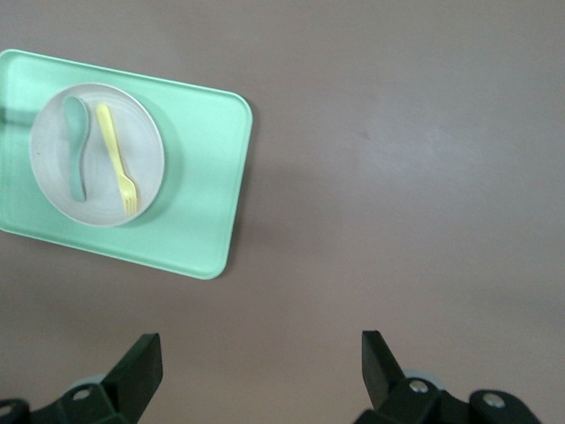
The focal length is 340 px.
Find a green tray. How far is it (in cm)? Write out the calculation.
Position in the image: (181, 236)
Opposite edges: (94, 251), (130, 73)
Size in pixels = √((130 − 94)² + (251 − 73)²) = 182 px
Physical size ≈ 26.7 cm
Distance from the camera = focal length × physical size ÷ size in pixels = 340 × 26.7 ÷ 182 = 49.9 cm
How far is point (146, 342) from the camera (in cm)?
13.7
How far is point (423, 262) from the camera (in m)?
0.46
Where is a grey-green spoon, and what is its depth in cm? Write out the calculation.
Position in the image: (77, 118)
Opposite edges: (74, 97), (84, 200)
Size in pixels = √((84 − 74)² + (200 − 97)²) = 103 px
Physical size ≈ 14.5 cm
Distance from the camera = focal length × physical size ÷ size in pixels = 340 × 14.5 ÷ 103 = 47.9 cm
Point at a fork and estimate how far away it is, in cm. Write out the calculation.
Position in the image: (128, 192)
Opposite edges: (102, 104), (134, 213)
Size in pixels = √((134 − 102)² + (213 − 104)²) = 114 px
Physical size ≈ 15.7 cm
Distance from the camera = focal length × physical size ÷ size in pixels = 340 × 15.7 ÷ 114 = 46.8 cm
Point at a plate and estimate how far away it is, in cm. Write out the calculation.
Position in the image: (139, 143)
Opposite edges: (97, 84), (97, 225)
Size in pixels = 225 − 84 = 141 px
Physical size ≈ 19.9 cm
Distance from the camera = focal length × physical size ÷ size in pixels = 340 × 19.9 ÷ 141 = 48.0 cm
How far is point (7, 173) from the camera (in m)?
0.51
